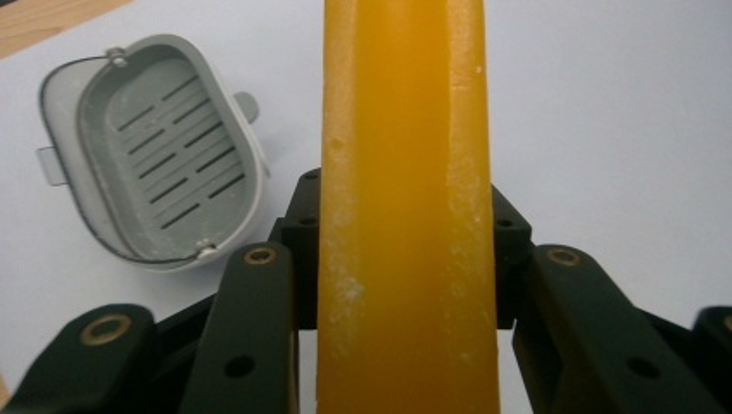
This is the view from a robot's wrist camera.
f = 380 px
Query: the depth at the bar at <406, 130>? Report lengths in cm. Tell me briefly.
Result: From the lens, the bar at <406, 130> is about 7.4 cm away.
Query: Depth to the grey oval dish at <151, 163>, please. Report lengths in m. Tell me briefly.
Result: Along the camera's viewing axis, the grey oval dish at <151, 163> is 0.206 m out.
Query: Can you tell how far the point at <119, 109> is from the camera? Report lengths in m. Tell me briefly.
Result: Along the camera's viewing axis, the point at <119, 109> is 0.215 m out.
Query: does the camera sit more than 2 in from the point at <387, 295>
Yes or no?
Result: Yes.
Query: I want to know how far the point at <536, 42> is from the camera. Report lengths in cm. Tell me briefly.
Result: From the lens, the point at <536, 42> is about 27.5 cm away.
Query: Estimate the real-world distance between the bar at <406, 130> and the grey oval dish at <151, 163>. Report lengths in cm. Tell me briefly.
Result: From the bar at <406, 130> to the grey oval dish at <151, 163> it is 18.4 cm.
